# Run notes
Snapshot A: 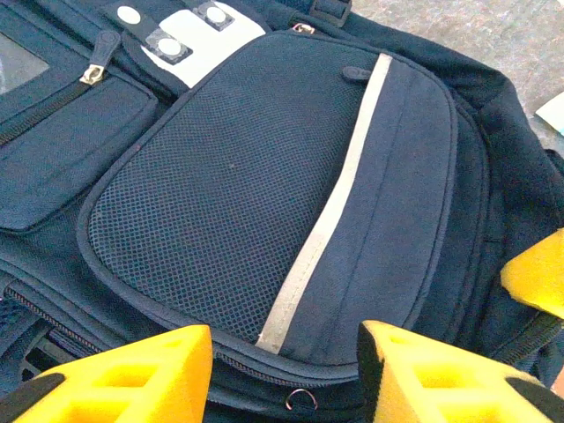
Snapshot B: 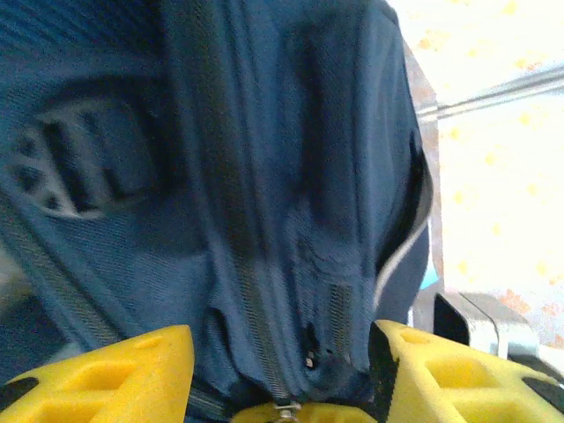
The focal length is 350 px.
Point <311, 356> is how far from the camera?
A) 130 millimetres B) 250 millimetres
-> A)
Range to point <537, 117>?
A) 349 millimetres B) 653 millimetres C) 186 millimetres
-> B)
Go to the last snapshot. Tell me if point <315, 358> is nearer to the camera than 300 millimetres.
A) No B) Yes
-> B)
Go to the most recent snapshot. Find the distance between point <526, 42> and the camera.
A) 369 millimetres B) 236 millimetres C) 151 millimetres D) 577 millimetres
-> D)
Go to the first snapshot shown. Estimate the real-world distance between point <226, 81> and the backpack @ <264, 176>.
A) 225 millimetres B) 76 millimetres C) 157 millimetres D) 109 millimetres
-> B)
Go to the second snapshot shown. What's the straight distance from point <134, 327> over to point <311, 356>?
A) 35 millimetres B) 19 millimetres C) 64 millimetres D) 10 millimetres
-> C)
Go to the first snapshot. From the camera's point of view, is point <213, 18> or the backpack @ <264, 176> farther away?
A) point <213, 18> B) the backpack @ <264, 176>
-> A)
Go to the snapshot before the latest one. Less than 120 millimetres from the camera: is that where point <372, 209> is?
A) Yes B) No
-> B)
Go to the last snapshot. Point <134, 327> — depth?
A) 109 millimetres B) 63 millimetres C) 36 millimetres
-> A)
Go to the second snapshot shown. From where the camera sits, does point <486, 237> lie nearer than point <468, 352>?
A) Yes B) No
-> B)
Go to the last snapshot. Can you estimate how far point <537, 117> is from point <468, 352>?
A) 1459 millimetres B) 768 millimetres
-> B)
